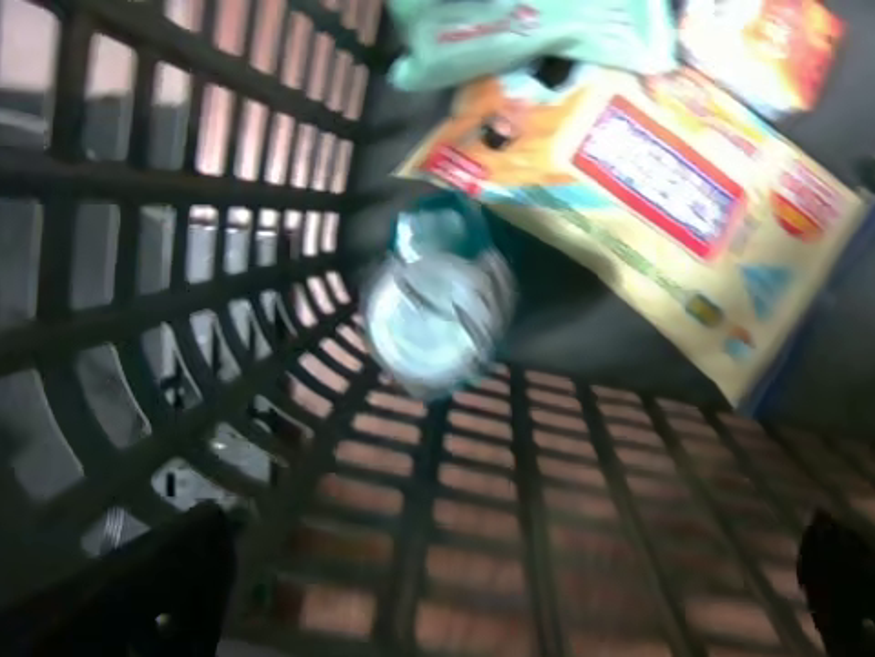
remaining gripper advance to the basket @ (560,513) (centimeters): 8
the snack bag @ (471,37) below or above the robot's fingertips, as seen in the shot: above
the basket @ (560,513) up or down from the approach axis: down
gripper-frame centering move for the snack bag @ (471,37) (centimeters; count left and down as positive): [2, -7]
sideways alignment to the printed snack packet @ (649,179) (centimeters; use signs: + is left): -6
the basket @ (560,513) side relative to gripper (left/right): right
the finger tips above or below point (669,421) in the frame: below
